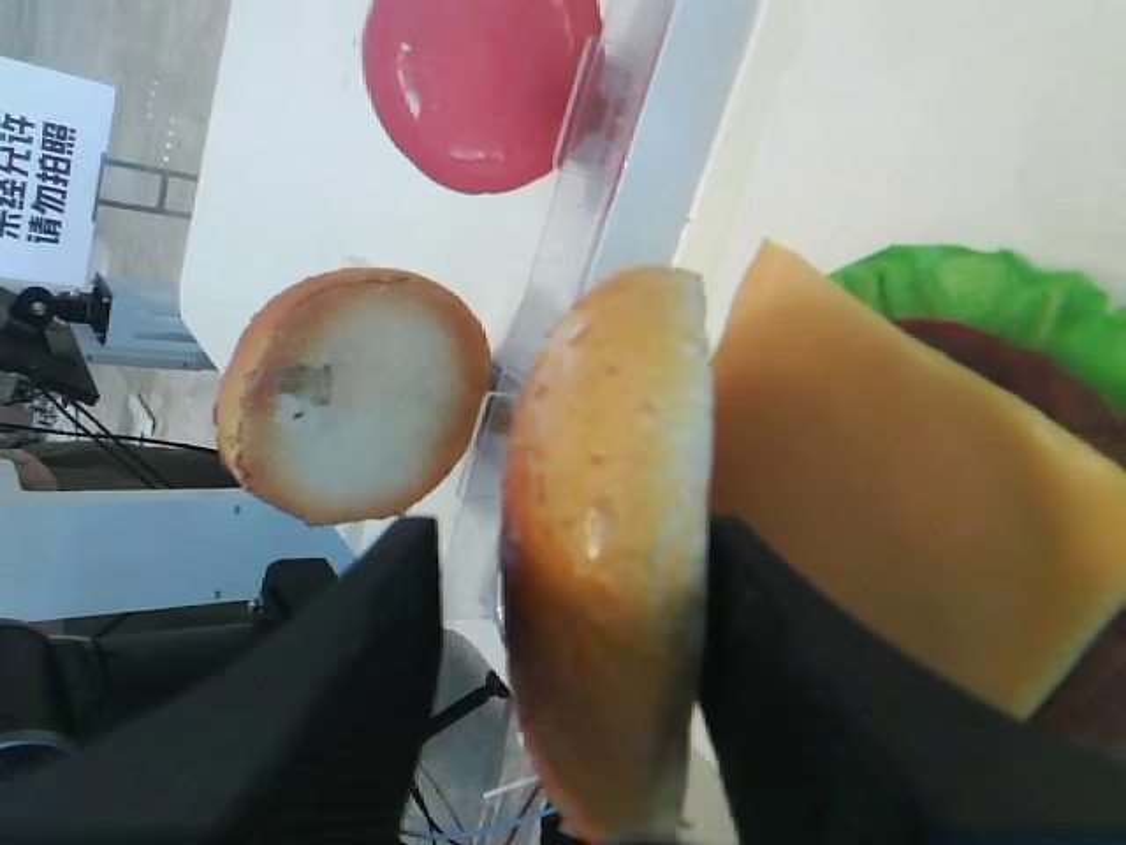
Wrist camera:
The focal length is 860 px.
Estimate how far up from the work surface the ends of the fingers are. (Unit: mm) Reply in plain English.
The tool tip's height over the work surface is 116 mm.
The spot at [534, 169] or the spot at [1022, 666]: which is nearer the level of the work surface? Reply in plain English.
The one that's lower is the spot at [534, 169].
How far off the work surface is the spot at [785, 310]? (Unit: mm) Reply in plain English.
Measured up from the work surface, the spot at [785, 310] is at 53 mm.
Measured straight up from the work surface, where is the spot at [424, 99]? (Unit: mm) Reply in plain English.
Measured up from the work surface, the spot at [424, 99] is at 66 mm.
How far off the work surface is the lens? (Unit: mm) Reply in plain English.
The camera is 196 mm above the work surface.
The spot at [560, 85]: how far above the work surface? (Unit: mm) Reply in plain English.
Relative to the work surface, the height of the spot at [560, 85] is 23 mm.
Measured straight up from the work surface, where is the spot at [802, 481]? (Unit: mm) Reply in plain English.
Relative to the work surface, the height of the spot at [802, 481] is 54 mm.
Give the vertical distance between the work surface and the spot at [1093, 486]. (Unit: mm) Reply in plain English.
Relative to the work surface, the height of the spot at [1093, 486] is 52 mm.
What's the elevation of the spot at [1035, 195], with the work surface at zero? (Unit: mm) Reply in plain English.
Relative to the work surface, the height of the spot at [1035, 195] is 0 mm.
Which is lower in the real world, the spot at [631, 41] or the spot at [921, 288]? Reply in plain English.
The one that's lower is the spot at [631, 41].
